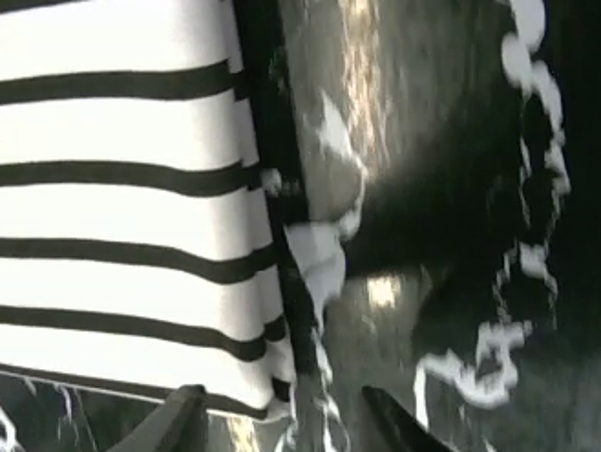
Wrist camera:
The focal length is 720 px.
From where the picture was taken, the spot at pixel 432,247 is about 14.5cm away.
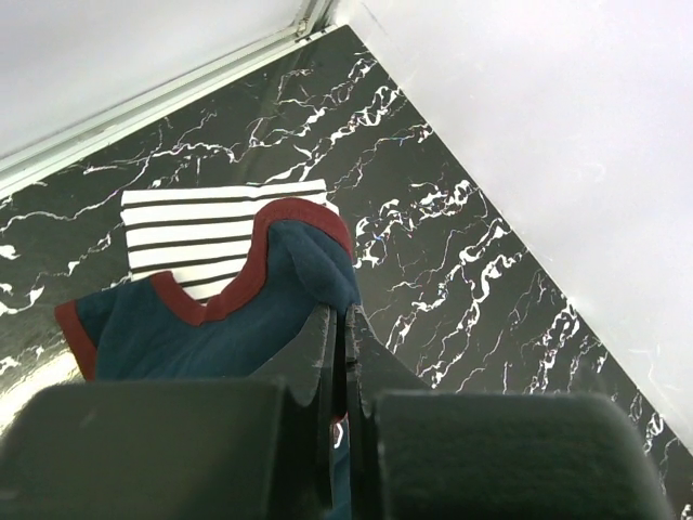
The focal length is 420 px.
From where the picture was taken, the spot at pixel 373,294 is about 46.9cm away.
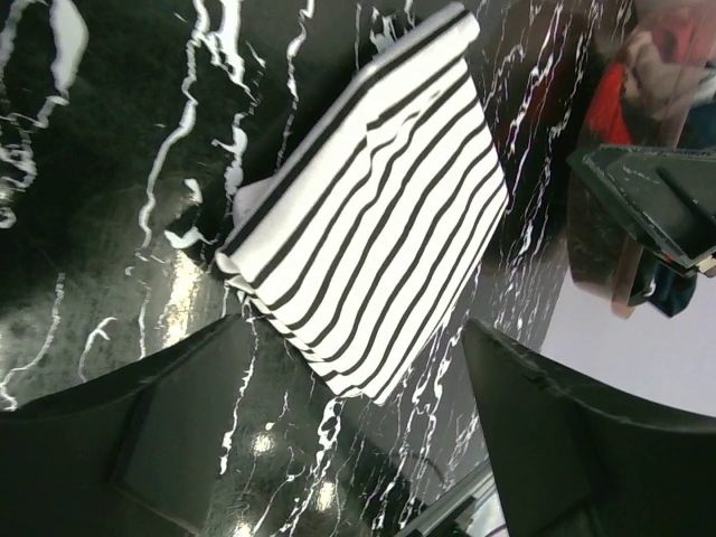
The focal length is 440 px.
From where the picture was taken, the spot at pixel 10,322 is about 14.4cm away.
